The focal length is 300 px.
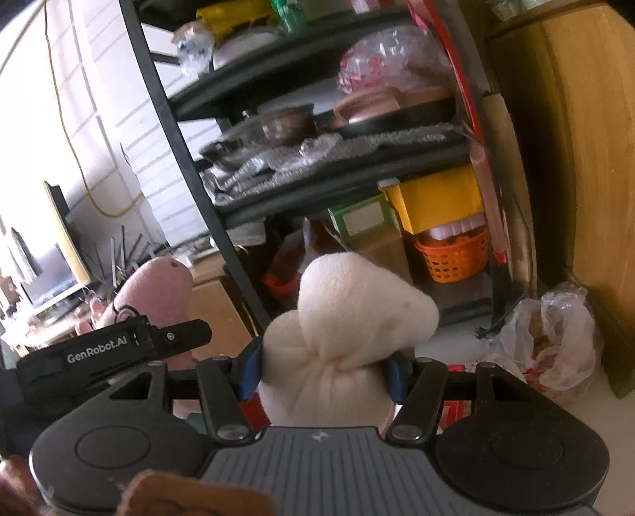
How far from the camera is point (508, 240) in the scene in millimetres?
529

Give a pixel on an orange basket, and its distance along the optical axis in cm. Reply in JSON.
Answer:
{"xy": [453, 258], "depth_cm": 68.0}

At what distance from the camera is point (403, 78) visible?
41.2cm

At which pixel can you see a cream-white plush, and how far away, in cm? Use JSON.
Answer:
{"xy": [349, 341], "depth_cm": 10.3}

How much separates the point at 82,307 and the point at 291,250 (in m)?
0.89

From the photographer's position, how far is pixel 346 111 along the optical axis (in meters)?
0.46

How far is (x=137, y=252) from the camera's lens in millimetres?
1028

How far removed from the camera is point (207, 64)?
0.52 metres

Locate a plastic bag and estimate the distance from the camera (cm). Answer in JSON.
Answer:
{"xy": [552, 341], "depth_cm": 44.9}

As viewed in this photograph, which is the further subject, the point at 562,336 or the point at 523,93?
the point at 523,93

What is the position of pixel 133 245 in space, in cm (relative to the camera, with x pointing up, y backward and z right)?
(12.6, -103.5, -76.4)

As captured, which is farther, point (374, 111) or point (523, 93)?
point (523, 93)

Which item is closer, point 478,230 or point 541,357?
point 541,357

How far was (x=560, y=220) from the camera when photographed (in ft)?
1.85

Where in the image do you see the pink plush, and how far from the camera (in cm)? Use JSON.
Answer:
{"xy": [155, 290], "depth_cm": 17.3}

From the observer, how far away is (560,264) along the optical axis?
24.31 inches

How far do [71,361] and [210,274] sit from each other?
0.59m

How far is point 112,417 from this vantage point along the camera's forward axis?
1.98 inches

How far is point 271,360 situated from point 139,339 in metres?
0.07

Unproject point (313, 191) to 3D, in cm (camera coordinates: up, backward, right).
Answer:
(15.7, -53.8, -1.1)

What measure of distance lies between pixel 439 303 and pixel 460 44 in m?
0.57
